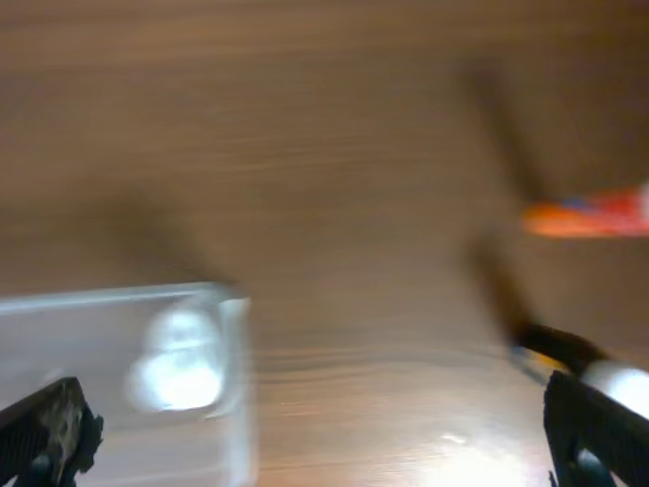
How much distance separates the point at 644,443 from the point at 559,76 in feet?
1.284

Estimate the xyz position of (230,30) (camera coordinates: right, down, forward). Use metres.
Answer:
(-0.077, -0.174, 0.353)

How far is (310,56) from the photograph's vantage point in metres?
0.360

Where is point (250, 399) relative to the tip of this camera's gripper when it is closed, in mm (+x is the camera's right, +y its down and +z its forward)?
(-55, 93, 262)

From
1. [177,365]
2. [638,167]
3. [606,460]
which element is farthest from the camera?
[638,167]

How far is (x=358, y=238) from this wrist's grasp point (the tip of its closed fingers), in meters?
0.275

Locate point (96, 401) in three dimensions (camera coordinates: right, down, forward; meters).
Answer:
(-0.045, 0.031, 0.085)

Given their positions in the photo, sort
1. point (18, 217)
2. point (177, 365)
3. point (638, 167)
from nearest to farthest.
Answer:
1. point (177, 365)
2. point (18, 217)
3. point (638, 167)

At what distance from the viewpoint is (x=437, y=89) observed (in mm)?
370

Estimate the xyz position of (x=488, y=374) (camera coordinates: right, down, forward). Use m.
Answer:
(0.138, 0.110, 0.377)

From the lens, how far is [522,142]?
378 millimetres

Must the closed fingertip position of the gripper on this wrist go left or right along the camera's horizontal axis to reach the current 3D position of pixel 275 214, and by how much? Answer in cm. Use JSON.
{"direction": "left", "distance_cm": 3.5}

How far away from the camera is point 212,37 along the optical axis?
0.352 metres

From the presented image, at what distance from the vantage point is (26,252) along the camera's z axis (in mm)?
338

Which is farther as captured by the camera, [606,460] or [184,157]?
[184,157]

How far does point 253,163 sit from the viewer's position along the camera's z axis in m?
0.356

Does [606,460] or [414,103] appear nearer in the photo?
[606,460]

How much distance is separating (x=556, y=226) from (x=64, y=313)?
397mm

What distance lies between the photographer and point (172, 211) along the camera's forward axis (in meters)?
0.349

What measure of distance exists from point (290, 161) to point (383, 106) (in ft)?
0.296

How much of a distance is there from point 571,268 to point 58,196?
0.429 m

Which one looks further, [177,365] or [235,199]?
[235,199]

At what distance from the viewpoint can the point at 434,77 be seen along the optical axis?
37.0 centimetres

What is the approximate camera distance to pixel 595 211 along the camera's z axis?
30.6cm

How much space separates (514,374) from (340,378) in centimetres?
14.8

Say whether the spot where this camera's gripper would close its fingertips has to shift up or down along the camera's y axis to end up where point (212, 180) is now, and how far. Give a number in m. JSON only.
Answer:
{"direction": "up", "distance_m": 0.086}

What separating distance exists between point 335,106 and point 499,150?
0.467 ft
